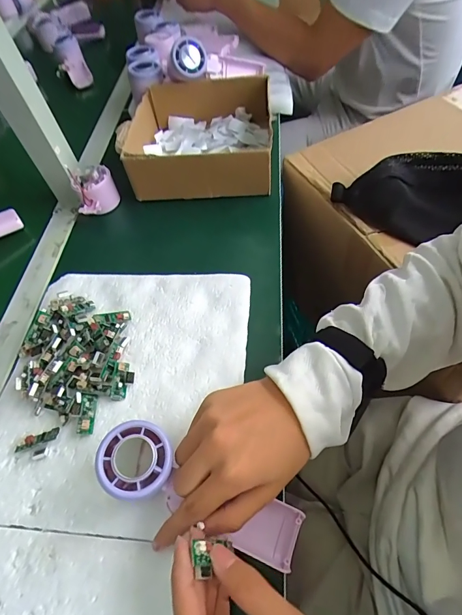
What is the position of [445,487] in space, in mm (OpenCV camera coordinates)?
(190, 160, 327)

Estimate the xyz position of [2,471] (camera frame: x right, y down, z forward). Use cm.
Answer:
(-20.7, 14.9, 33.5)

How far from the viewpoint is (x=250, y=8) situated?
2.148 feet

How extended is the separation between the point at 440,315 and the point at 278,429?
171 millimetres

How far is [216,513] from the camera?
26.2 centimetres

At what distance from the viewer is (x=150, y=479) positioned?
10.76 inches

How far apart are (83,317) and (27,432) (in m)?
0.130

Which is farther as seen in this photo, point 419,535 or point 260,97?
point 260,97

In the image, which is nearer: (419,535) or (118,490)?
(118,490)

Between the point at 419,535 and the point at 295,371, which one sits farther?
the point at 419,535

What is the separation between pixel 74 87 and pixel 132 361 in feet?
2.238

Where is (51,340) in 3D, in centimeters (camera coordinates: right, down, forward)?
(-19.4, 3.6, 39.8)

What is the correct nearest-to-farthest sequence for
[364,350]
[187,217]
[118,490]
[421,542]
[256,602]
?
[256,602] < [118,490] < [364,350] < [421,542] < [187,217]

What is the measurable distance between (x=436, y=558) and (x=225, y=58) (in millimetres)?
695

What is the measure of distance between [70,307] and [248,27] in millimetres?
635

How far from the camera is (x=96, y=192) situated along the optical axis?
50.5cm

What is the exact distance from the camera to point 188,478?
27.2 cm

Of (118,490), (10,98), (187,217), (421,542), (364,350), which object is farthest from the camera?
(187,217)

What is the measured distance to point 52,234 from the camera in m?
0.516

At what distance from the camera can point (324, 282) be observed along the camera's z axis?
60.6cm

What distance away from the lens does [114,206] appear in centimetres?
53.0

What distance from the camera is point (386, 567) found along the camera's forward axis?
356 millimetres

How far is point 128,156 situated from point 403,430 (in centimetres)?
47.7
